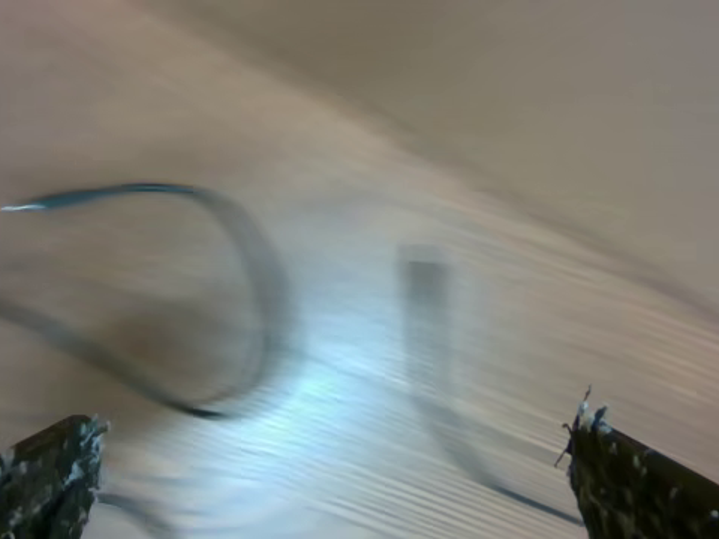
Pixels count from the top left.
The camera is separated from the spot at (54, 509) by 8 cm.
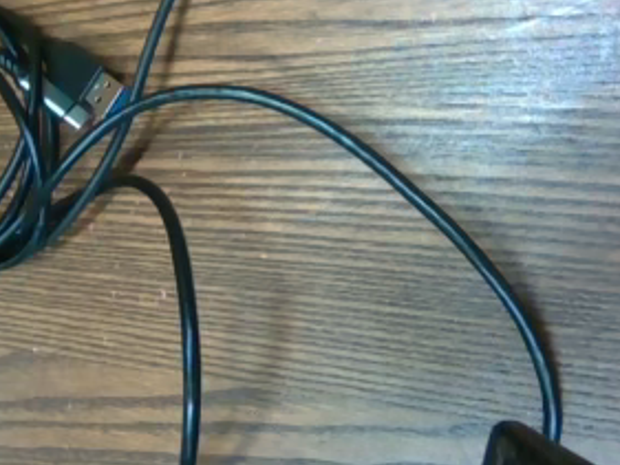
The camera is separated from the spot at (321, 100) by 23 cm.
